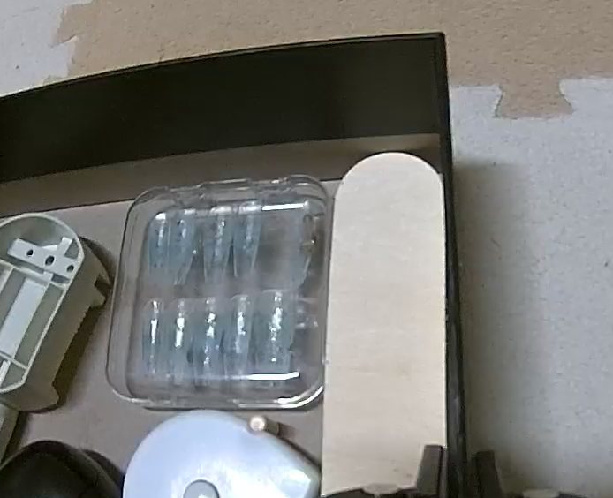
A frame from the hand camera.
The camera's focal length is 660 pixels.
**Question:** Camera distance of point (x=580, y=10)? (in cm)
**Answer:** Relative to the camera, point (x=580, y=10) sits at a depth of 23.4 centimetres.

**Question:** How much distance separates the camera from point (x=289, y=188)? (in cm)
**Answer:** The z-distance from the camera to point (x=289, y=188) is 21.1 centimetres.

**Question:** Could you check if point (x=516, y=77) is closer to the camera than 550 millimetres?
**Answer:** Yes.

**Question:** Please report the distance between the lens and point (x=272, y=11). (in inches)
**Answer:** Relative to the camera, point (x=272, y=11) sits at a depth of 10.6 inches.

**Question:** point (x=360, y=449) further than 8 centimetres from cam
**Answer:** Yes.

